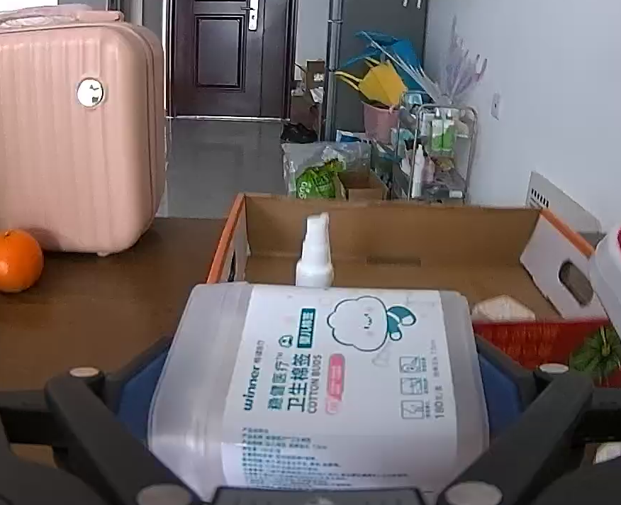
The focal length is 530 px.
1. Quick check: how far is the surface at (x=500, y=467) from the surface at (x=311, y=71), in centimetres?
Roughly 418.5 centimetres in a straight line.
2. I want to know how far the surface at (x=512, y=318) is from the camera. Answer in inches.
Depth: 13.9 inches.
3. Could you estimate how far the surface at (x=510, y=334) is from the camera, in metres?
Around 0.330 metres.
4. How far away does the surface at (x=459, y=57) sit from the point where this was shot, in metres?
Its depth is about 2.226 metres.
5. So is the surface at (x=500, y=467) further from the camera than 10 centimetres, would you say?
No.
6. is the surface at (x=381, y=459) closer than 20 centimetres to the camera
Yes.
